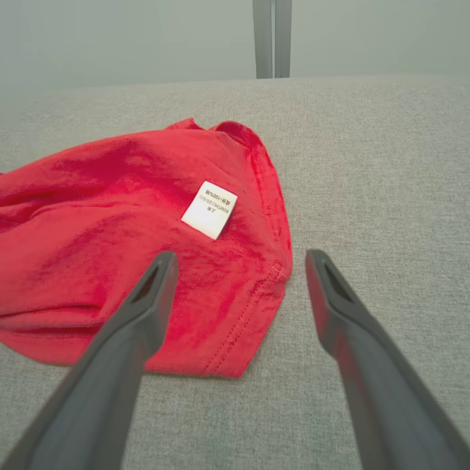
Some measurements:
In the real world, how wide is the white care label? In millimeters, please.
25 millimeters
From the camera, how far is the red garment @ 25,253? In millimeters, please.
197 millimeters
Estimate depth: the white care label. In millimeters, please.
208 millimeters
